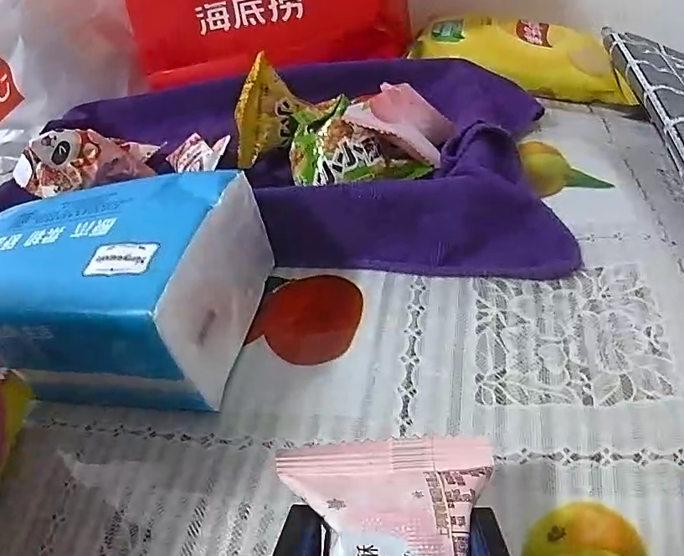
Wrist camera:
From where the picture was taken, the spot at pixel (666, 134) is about ten inches away.
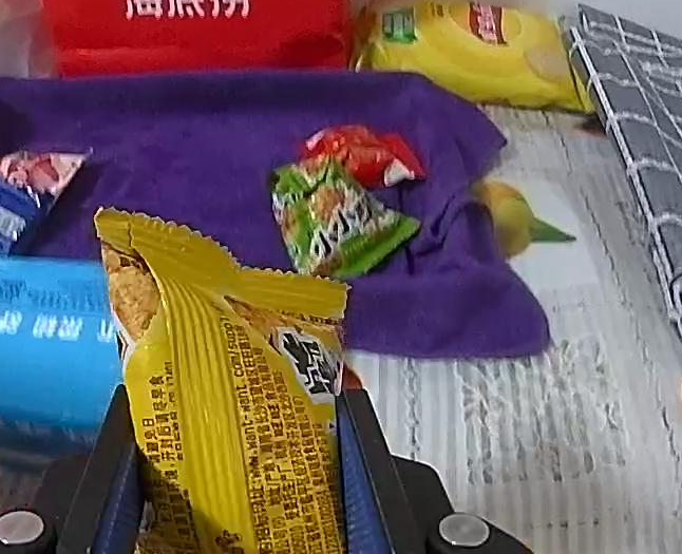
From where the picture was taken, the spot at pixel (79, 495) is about three inches away.
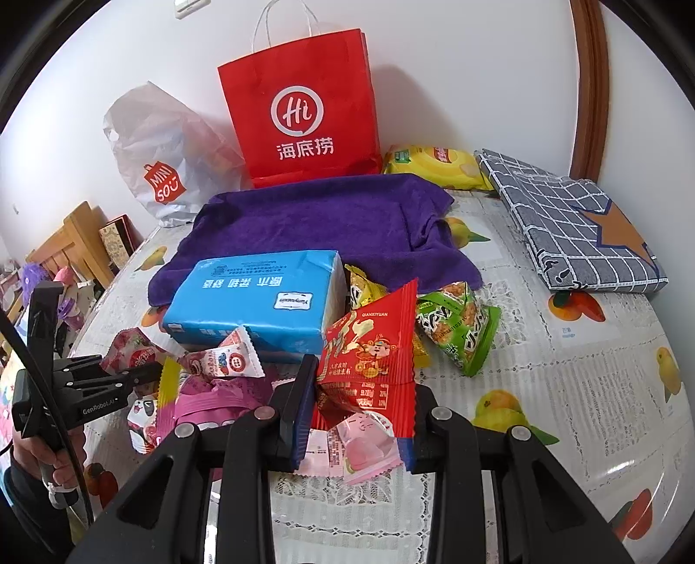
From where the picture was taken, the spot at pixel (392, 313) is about four inches away.
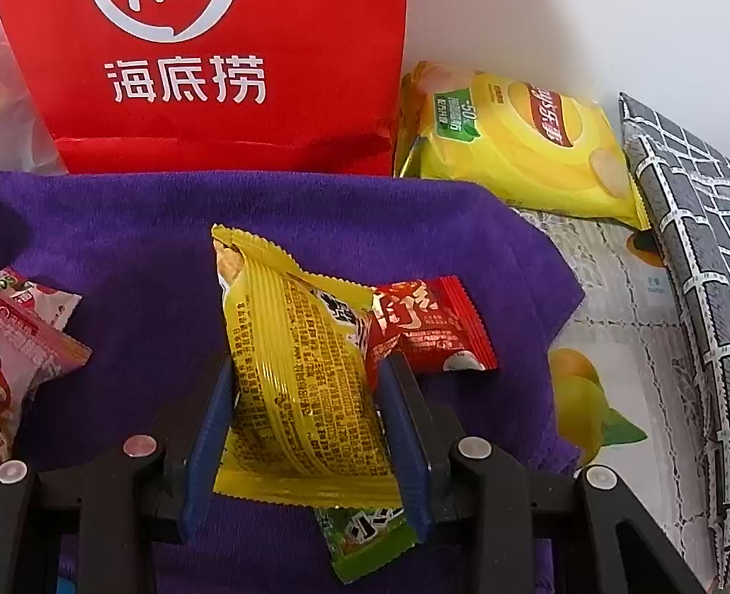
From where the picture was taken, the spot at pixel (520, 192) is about ten inches away.
